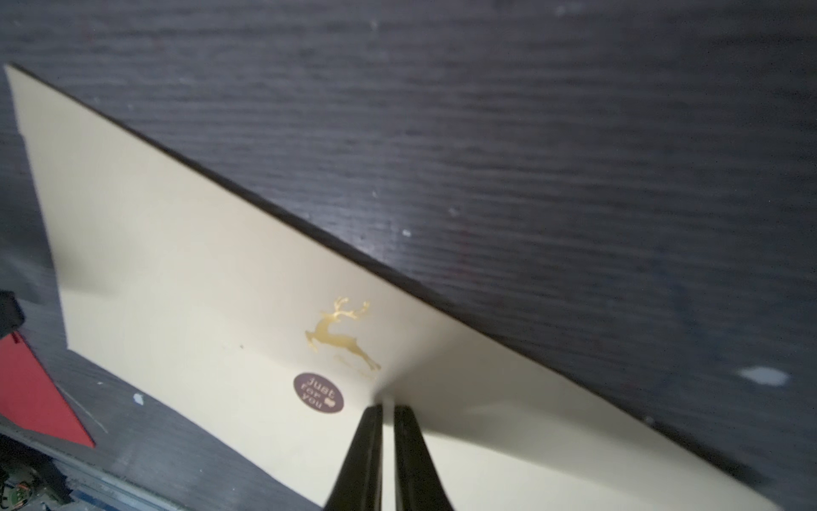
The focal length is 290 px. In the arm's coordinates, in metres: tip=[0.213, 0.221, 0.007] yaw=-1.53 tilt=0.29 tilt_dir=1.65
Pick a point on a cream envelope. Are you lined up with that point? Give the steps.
Cream envelope: pixel (205, 307)
Spot straight below the gripper: (398, 420)
Error right in the picture ≈ -0.067 m
Error up in the picture ≈ 0.030 m
Picture right, in the arm's axes = (cos(yaw), sin(yaw)) = (cos(-1.53), sin(-1.53)) = (0.041, -0.999)
Picture up, in the arm's axes = (-sin(yaw), cos(yaw)) = (0.999, 0.041)
Move = error right * picture right + error up * picture up = -0.067 * (0.041, -0.999) + 0.030 * (0.999, 0.041) = (0.027, 0.068) m
Goal = tip + move = (0.213, 0.221) + (0.027, 0.068) = (0.240, 0.289) m
Length of the move = sqrt(0.027^2 + 0.068^2) = 0.073 m
Lined up (within 0.02 m)? 0.073 >= 0.02, so no
